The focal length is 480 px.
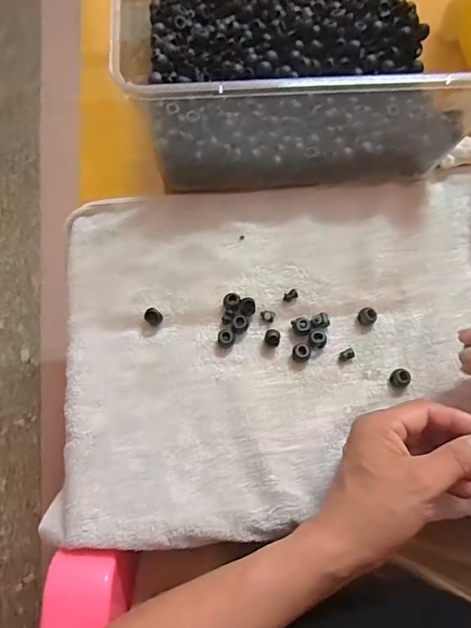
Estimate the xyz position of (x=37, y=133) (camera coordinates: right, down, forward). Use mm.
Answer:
(-466, -424, 1147)

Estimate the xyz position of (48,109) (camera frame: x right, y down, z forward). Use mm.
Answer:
(-441, -480, 1153)

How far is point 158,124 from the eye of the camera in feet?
1.343

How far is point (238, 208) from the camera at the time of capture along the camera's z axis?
0.462 metres

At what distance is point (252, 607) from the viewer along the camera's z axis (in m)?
0.288

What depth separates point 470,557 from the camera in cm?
39.8

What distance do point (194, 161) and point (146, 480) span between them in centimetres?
27.1

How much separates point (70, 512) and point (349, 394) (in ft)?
0.777

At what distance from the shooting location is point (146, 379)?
15.56 inches

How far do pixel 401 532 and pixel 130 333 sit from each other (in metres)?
0.253

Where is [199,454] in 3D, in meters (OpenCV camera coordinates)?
(-0.028, 0.111, 0.372)

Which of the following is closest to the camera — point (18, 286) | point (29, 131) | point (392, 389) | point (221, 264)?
point (392, 389)

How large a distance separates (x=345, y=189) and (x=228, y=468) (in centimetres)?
28.3

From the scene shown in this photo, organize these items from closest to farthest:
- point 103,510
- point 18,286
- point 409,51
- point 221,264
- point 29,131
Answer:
point 103,510, point 221,264, point 409,51, point 18,286, point 29,131

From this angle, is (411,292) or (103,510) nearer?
(103,510)

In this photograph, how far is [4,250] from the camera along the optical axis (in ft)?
3.359

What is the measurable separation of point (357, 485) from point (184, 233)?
26.4 centimetres

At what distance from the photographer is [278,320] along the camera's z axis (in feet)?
1.373

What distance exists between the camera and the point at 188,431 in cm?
37.9

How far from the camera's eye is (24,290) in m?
0.986

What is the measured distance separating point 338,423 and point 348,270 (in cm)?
14.0

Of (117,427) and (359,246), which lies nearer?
(117,427)

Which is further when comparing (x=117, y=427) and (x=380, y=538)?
(x=117, y=427)
